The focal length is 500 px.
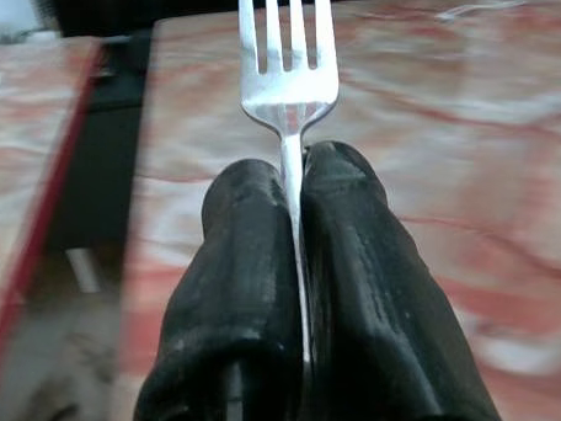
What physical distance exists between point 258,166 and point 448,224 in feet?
0.763

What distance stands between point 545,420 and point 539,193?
17.5cm

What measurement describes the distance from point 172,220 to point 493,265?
0.190 meters

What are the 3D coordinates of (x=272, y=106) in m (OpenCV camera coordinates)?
(-0.002, -0.023, 0.113)

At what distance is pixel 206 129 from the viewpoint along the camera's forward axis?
424mm

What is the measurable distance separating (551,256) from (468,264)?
0.046 m

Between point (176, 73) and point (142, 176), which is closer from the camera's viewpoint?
point (142, 176)

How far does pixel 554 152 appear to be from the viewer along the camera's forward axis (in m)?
0.371

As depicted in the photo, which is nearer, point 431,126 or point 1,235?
point 1,235

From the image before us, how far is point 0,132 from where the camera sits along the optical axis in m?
0.479

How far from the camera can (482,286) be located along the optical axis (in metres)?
0.255

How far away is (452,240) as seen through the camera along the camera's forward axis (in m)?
0.287

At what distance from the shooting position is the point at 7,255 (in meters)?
0.307

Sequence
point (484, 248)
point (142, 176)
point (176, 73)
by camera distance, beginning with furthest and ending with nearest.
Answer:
point (176, 73) > point (142, 176) > point (484, 248)

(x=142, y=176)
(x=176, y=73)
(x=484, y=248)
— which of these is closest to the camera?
(x=484, y=248)

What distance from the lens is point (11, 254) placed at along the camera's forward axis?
0.305 m

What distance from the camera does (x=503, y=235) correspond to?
288 millimetres

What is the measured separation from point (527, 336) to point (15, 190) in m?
0.355

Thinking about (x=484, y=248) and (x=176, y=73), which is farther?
(x=176, y=73)

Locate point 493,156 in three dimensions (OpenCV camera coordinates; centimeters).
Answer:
(15.6, -3.9, 36.7)

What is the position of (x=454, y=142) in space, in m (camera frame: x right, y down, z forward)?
(0.136, -0.053, 0.392)

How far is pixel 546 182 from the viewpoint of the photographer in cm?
33.5

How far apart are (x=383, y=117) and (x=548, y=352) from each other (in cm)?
26.4
